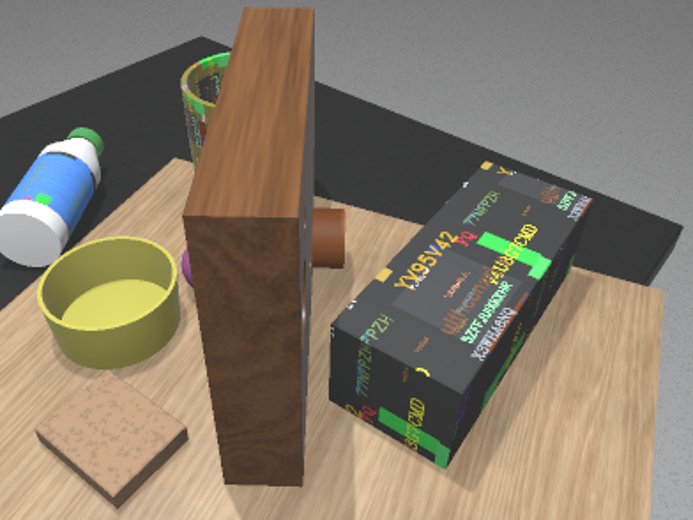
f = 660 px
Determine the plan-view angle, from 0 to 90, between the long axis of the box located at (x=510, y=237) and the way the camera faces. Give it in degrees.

32 deg

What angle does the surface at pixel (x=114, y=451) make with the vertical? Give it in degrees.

90 deg

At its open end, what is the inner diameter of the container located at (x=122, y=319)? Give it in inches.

3.2 in

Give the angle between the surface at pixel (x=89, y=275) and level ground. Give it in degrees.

86 deg

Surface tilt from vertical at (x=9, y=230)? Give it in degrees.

0 deg

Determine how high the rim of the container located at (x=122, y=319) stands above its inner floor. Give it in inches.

1.4 in

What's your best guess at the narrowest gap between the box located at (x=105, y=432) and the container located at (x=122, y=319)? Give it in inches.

0.4 in

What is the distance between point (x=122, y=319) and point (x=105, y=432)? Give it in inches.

3.8 in

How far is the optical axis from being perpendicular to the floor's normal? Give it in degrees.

42 deg

